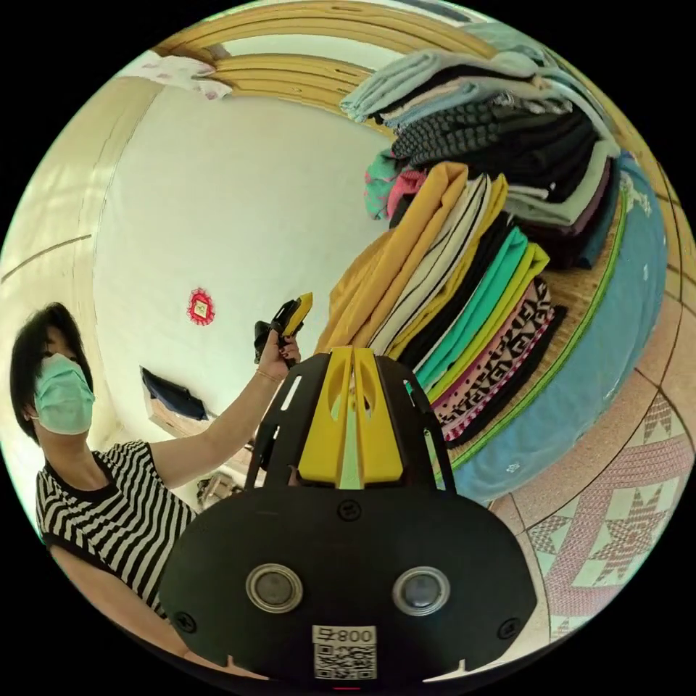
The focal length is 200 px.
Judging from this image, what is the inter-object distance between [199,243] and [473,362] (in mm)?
1834

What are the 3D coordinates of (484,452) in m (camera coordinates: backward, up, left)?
(-0.320, -0.189, -0.260)

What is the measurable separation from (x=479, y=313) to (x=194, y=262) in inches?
73.90

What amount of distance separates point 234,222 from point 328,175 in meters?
0.725

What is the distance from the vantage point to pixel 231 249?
1.226m

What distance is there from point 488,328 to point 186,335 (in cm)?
231.4

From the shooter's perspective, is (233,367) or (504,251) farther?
(233,367)

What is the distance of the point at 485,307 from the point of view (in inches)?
9.42

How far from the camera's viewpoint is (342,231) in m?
1.206

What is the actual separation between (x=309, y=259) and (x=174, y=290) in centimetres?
129.8

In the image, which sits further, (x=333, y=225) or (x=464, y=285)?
(x=333, y=225)

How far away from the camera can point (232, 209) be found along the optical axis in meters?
1.062

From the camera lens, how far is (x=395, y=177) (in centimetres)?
63.5

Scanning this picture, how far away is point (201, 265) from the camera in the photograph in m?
1.264

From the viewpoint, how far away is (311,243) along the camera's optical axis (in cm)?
124.9

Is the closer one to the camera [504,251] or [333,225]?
[504,251]

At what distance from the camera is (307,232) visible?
1205 millimetres

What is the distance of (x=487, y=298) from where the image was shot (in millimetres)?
231

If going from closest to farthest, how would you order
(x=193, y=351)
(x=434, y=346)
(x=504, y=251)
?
1. (x=504, y=251)
2. (x=434, y=346)
3. (x=193, y=351)

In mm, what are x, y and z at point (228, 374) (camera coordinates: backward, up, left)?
(-1916, -207, 1294)

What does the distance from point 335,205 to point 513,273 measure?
1.296 m

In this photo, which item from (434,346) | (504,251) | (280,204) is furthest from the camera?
(280,204)

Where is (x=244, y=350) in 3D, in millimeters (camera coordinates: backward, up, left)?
(-1734, 39, 988)
